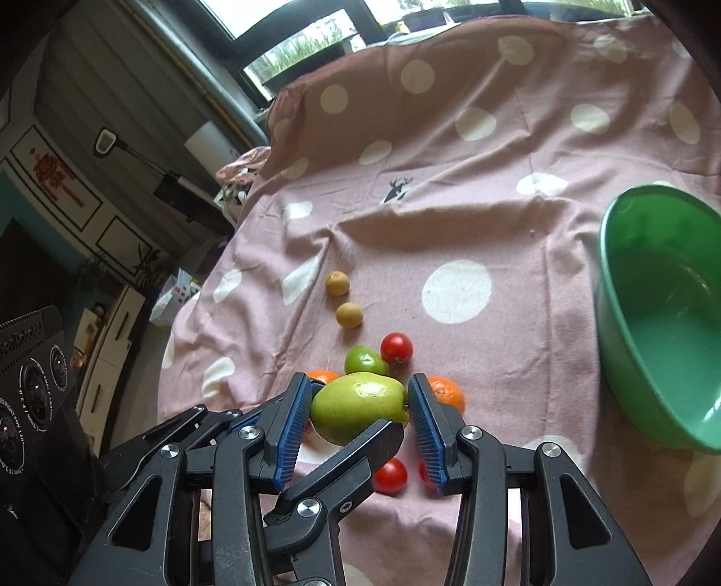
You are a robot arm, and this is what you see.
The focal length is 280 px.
For this image, determine the depth of the surface at [187, 168]. [inches] Reply in plain English. 43.4 in or so.
Distance of the surface at [542, 240] from the lens, in inches? Reply in plain English. It's roughly 8.3 in from the lens.
Measure how far the surface at [542, 240] and the surface at [586, 278] are from each other. [inches] Reply in plain English. Just about 2.7 in.
How far away from the viewer does the surface at [249, 146] sit, in inches? Reply in plain English. Maybe 39.8 in.
what is distance of the surface at [257, 391] to the camera
[inches] Reply in plain English. 10.0 in, roughly.
